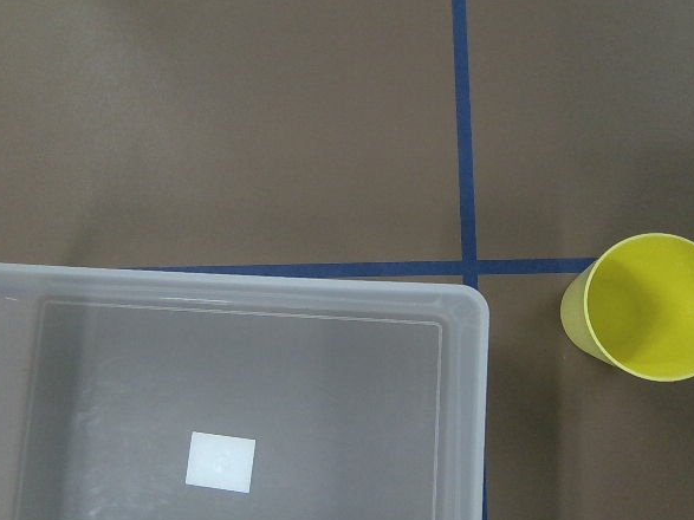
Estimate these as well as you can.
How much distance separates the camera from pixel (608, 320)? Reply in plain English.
0.355 metres or so.
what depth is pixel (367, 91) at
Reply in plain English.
It's 0.393 metres away.
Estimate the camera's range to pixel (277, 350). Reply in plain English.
It's 0.373 metres away.
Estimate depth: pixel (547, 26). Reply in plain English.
0.386 metres.
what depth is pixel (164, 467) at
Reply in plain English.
Depth: 0.369 metres.
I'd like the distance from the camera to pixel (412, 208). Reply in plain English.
Somewhere near 0.378 metres.
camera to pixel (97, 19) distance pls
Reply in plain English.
It's 0.422 metres away.
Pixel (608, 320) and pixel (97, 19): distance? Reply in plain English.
approx 0.429 metres
